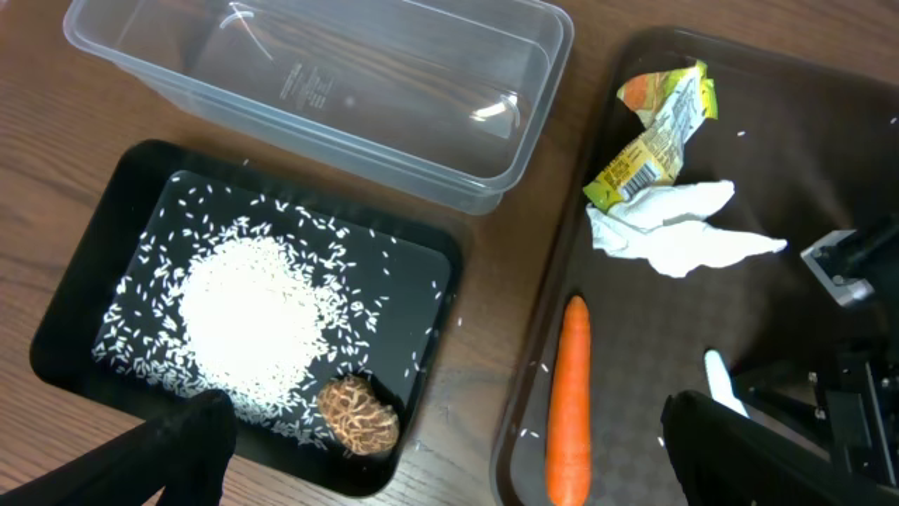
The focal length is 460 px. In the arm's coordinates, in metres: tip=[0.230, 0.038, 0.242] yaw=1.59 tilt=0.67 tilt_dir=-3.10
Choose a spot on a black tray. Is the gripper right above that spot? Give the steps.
Black tray: pixel (354, 477)
Going straight down, the gripper lands at: (455, 369)
Error right in the image ≈ -0.070 m
Error up in the image ≈ -0.075 m
Image right, in the arm's axes = (cos(yaw), sin(yaw)) = (cos(1.59), sin(1.59)) = (-0.019, 1.000)
Image up, in the arm's axes = (-sin(yaw), cos(yaw)) = (-1.000, -0.019)
Move = error right × image right + error up × image up = -0.070 × (-0.019, 1.000) + (-0.075) × (-1.000, -0.019) = (0.076, -0.069) m
New position = tip + move = (0.230, 0.038) + (0.076, -0.069) = (0.306, -0.031) m
Distance to move = √(0.076² + (-0.069)²) = 0.103 m
Lined up (within 0.02 m)? 0.103 ≥ 0.02, so no
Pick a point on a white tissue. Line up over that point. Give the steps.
White tissue: pixel (653, 229)
Going straight down, the gripper lands at: (455, 369)
Error right in the image ≈ 0.141 m
Error up in the image ≈ 0.100 m
Image right, in the arm's axes = (cos(yaw), sin(yaw)) = (cos(1.59), sin(1.59)) = (-0.019, 1.000)
Image up, in the arm's axes = (-sin(yaw), cos(yaw)) = (-1.000, -0.019)
Move = error right × image right + error up × image up = 0.141 × (-0.019, 1.000) + 0.100 × (-1.000, -0.019) = (-0.103, 0.139) m
New position = tip + move = (0.230, 0.038) + (-0.103, 0.139) = (0.127, 0.177) m
Distance to move = √((-0.103)² + 0.139²) = 0.173 m
Already lined up (within 0.02 m)? 0.173 ≥ 0.02, so no
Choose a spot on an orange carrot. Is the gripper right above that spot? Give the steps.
Orange carrot: pixel (569, 472)
Going straight down, the gripper lands at: (455, 369)
Error right in the image ≈ 0.076 m
Error up in the image ≈ -0.064 m
Image right, in the arm's axes = (cos(yaw), sin(yaw)) = (cos(1.59), sin(1.59)) = (-0.019, 1.000)
Image up, in the arm's axes = (-sin(yaw), cos(yaw)) = (-1.000, -0.019)
Move = error right × image right + error up × image up = 0.076 × (-0.019, 1.000) + (-0.064) × (-1.000, -0.019) = (0.063, 0.077) m
New position = tip + move = (0.230, 0.038) + (0.063, 0.077) = (0.293, 0.115) m
Distance to move = √(0.063² + 0.077²) = 0.099 m
Lined up (within 0.02 m)? 0.099 ≥ 0.02, so no
